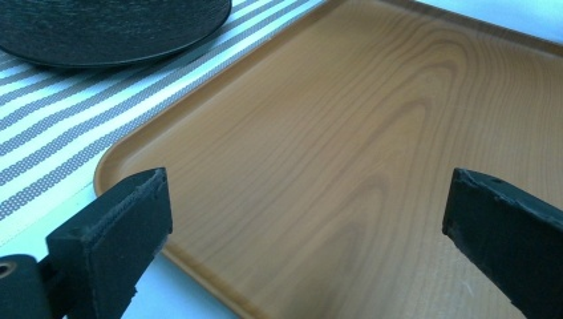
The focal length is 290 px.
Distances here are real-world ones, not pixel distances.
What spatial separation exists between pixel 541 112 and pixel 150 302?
0.314m

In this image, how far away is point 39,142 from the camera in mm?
187

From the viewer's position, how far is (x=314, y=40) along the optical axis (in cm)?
28.6

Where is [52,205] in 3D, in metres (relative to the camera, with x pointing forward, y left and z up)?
(0.160, 0.129, -0.026)

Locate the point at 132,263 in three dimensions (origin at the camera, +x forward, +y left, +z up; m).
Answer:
(0.068, 0.035, -0.025)

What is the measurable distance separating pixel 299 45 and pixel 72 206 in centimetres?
22.4

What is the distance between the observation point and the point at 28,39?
24.1 cm

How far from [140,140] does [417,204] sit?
0.178 meters

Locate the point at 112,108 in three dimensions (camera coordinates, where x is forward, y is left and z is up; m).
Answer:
(0.213, 0.126, 0.038)

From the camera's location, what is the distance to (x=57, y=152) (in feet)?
0.603

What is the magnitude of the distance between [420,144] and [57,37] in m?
0.315

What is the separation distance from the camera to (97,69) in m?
0.239

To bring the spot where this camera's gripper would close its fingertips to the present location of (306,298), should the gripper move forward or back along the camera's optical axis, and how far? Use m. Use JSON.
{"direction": "forward", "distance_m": 0.023}

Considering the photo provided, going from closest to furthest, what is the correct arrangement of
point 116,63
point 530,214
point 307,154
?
point 530,214, point 307,154, point 116,63

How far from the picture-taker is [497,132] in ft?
0.719

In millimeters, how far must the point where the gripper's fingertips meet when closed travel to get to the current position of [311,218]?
56

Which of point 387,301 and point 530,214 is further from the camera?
point 387,301

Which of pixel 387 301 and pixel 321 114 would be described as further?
pixel 321 114

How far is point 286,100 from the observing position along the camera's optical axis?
226 millimetres

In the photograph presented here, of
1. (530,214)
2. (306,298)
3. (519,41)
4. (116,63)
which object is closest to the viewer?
(530,214)

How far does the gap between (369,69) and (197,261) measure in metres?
0.215

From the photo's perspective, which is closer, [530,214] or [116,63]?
[530,214]

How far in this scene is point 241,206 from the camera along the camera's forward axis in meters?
0.165

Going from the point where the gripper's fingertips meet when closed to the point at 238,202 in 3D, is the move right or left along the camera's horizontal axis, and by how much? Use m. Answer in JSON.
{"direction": "left", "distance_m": 0.035}

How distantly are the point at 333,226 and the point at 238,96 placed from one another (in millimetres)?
125

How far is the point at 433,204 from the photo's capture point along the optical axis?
0.174 m

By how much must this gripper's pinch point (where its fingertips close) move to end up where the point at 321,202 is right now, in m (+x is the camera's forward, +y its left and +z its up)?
(0.057, -0.014, -0.018)
